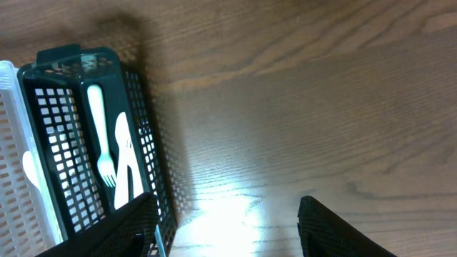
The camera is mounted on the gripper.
Aligning the TCP with the fork @ (105, 165) requires a shift to the left.
The distance between the camera and the fork @ (105, 165) comes out to 348 mm.
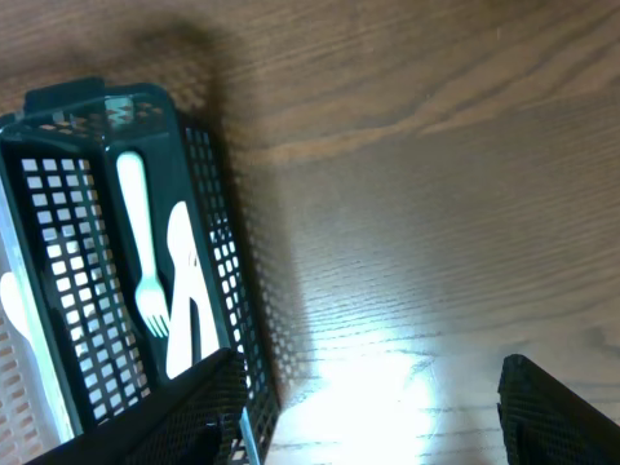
Aligning the TCP with the fork @ (150, 301) requires a shift to the left.
The distance between the camera and the fork @ (150, 301) comes out to 348 mm.
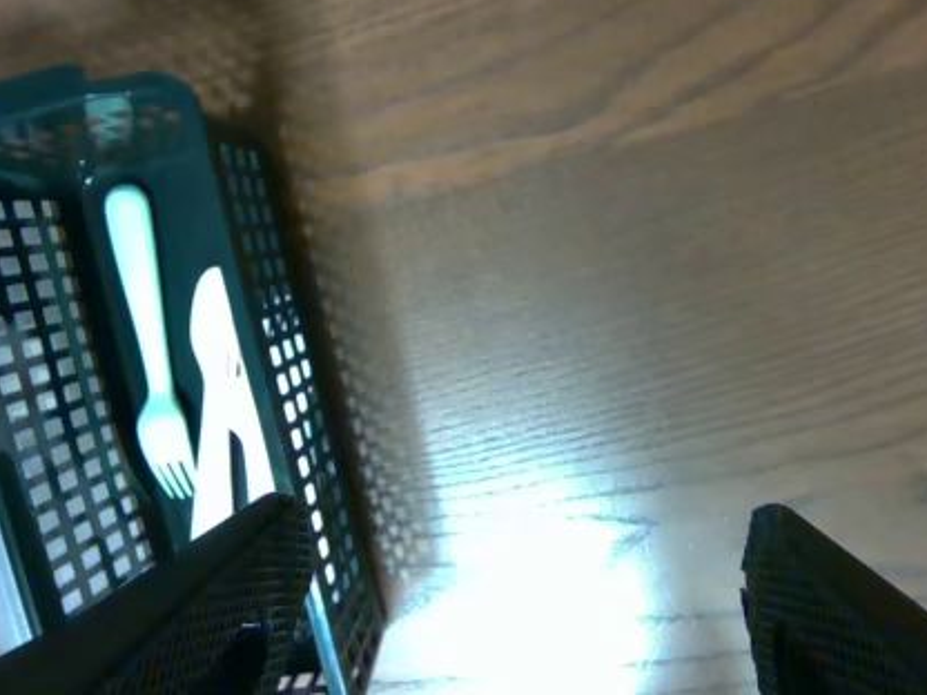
Aligning the TCP with the fork @ (163, 442) requires a shift to the left.
The distance between the camera and the fork @ (163, 442) comes out to 353 mm.
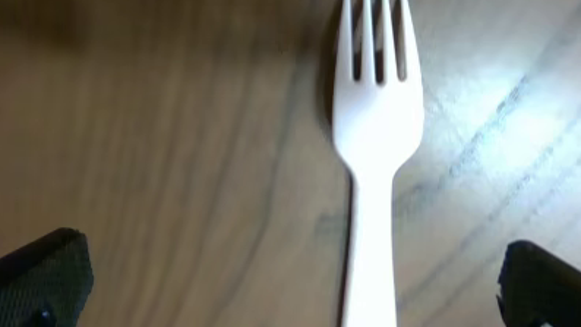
Aligning the TCP with the fork requires a shift to the right.
The distance between the camera and the fork comes out to 136 mm.
